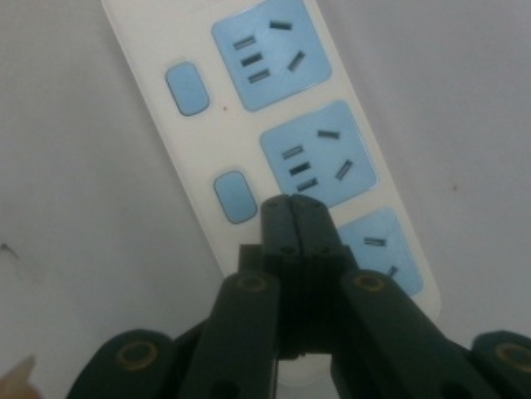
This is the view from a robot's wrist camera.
(1) Whats the length of the blue switch
Tell me briefly.
Solution: Approximately 1.8 centimetres.
(2) Camera distance of the blue switch? Tell me briefly.
Solution: Looks like 13.0 centimetres.
(3) Ignore everything else; how wide is the blue switch? Tell me briefly.
Solution: I'd put it at 1.1 centimetres.
(4) Estimate the true distance between the blue switch at (236,197) and the strip at (156,92). Tell me briefly.
Solution: ~4.7 centimetres
